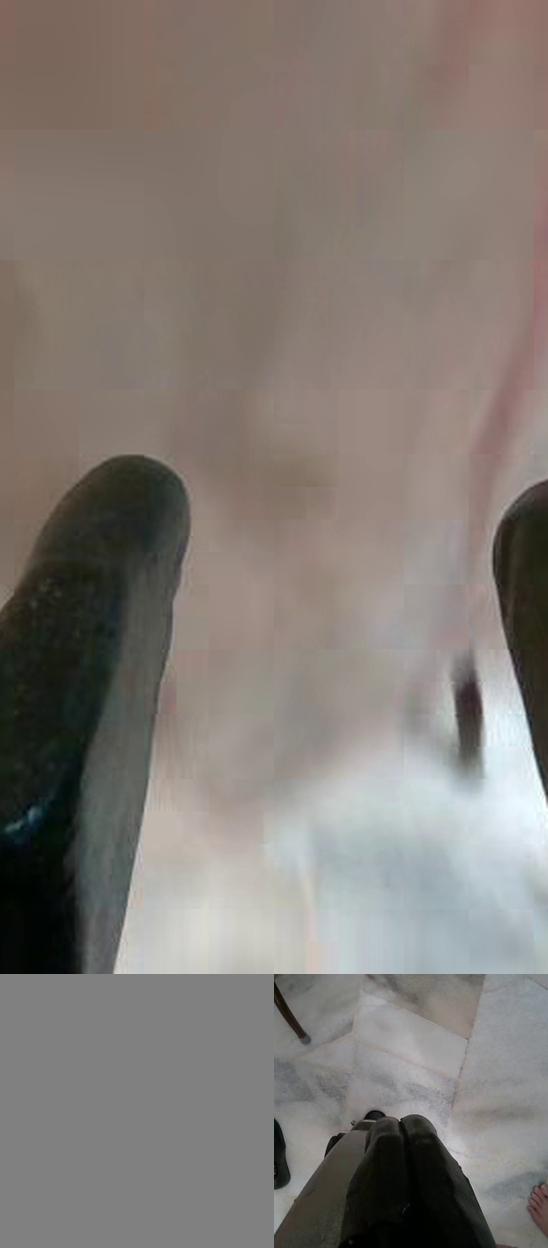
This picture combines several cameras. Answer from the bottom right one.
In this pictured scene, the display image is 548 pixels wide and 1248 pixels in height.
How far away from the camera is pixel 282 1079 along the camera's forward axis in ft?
1.884

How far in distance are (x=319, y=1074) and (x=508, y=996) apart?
0.531 meters

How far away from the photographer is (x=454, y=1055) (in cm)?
61.1

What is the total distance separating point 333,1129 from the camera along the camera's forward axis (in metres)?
0.599

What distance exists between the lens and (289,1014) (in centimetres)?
48.7

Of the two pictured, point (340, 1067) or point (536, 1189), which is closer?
point (340, 1067)

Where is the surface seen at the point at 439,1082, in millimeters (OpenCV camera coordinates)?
(74, -75, 614)

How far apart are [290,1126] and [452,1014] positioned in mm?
517

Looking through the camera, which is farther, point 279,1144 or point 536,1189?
point 536,1189

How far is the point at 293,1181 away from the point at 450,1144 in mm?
436

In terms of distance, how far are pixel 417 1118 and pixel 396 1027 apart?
0.540 meters

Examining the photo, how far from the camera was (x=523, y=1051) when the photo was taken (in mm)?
629

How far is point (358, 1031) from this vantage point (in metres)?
0.580

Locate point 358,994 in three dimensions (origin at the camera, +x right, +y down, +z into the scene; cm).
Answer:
(-13.5, -29.7, 57.0)

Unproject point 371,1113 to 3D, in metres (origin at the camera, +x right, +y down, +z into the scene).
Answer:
(-0.104, 0.006, 0.596)

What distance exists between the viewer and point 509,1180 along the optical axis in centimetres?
65.6

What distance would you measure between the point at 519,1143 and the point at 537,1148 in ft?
0.173

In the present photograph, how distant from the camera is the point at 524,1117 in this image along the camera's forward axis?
64.5 centimetres

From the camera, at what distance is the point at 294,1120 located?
58.8 cm

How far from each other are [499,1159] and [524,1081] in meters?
0.222
